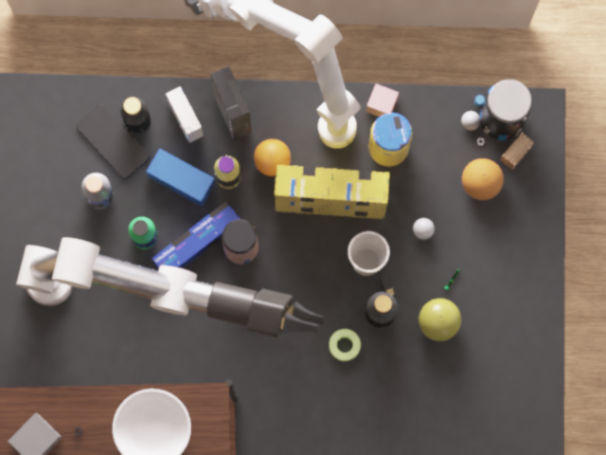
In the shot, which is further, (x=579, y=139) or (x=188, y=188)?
(x=579, y=139)

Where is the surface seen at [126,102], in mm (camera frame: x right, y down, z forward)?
(-332, -234, 3564)

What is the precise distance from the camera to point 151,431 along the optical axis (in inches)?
128.32

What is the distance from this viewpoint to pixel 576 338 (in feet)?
14.231

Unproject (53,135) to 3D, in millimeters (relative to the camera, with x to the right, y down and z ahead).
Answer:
(-485, -179, 3684)

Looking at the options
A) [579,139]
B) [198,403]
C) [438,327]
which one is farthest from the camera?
[579,139]

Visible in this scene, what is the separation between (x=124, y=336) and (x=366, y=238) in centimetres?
49.9

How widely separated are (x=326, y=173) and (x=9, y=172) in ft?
2.068

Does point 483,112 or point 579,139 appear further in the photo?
point 579,139

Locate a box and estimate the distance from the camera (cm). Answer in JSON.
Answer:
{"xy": [231, 102], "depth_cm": 352.2}

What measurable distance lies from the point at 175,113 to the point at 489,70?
3.523 ft

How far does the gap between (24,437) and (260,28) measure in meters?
1.542

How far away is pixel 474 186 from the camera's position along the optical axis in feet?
11.816

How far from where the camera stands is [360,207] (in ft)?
11.665

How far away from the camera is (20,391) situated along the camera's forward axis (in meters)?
3.275

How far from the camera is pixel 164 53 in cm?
445.8

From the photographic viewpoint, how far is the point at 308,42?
3179 millimetres

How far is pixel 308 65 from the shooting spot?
14.611ft
